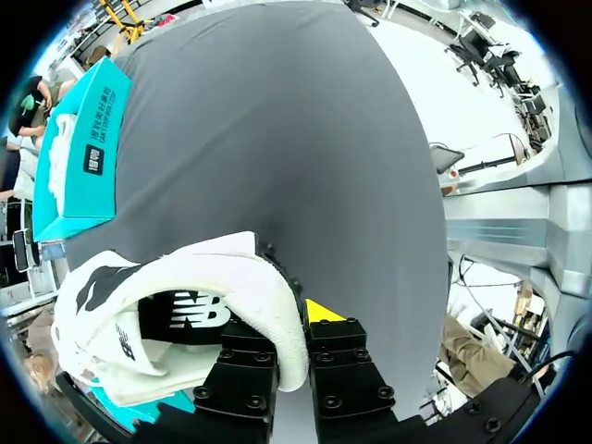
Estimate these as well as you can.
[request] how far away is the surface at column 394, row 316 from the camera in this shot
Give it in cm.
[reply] 31.2 cm
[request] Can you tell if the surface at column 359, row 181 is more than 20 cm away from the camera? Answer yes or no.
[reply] Yes
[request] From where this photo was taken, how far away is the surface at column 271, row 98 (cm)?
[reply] 28.7 cm
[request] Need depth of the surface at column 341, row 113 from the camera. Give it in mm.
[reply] 297 mm
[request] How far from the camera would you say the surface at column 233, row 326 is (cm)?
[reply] 8.0 cm
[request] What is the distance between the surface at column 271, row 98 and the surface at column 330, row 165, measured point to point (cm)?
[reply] 16.0 cm
